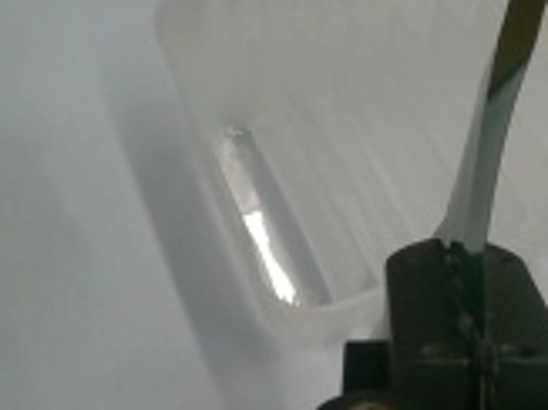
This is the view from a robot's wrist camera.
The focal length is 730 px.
Is the point at (479, 38) nearer to the point the photo was taken from than the point at (505, 280)?
No.
which one is more distant the point at (442, 78) or the point at (226, 196)
Reply in plain English.
The point at (442, 78) is the farther one.
How far is the point at (65, 159) from me, looking through this camera? Reply in plain English.
0.382 m, roughly.
I want to know how far the point at (55, 206) is from the camera. Reply in plain English.
Roughly 0.367 m.
i need the depth for the point at (99, 381)
Reply in plain English.
Estimated at 0.319 m.
